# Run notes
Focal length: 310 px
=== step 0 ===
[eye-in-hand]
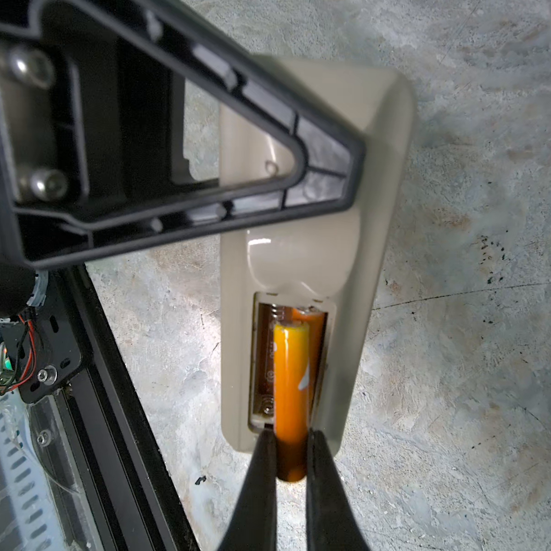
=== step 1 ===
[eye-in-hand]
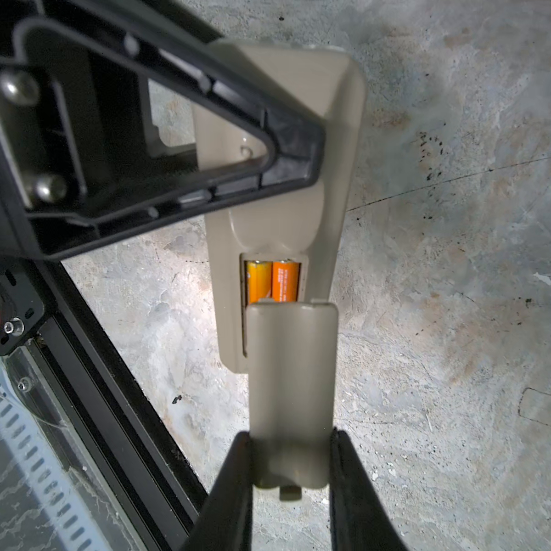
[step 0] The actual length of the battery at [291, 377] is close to 1.7 inches.
